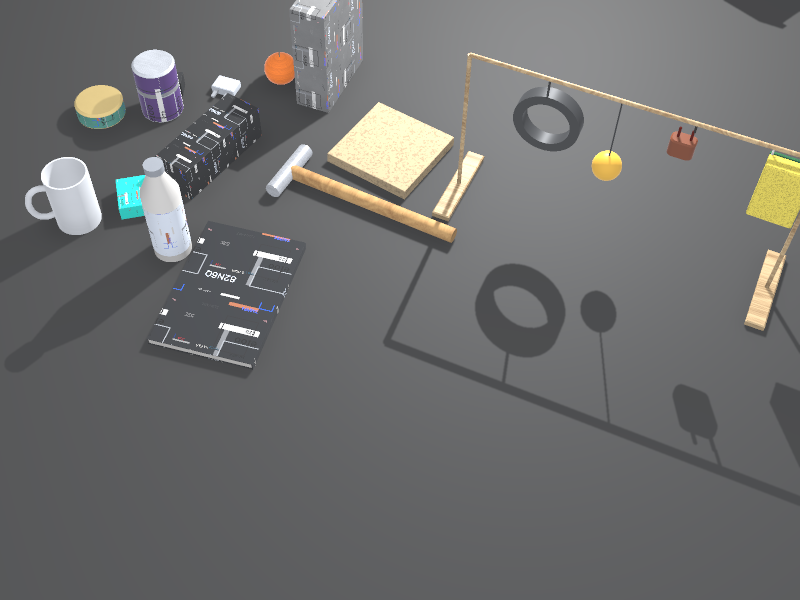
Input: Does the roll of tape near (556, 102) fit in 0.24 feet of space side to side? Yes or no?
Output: No.
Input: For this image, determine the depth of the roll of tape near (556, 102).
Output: 5.1 feet.
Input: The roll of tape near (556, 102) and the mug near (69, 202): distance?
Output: 2.5 feet.
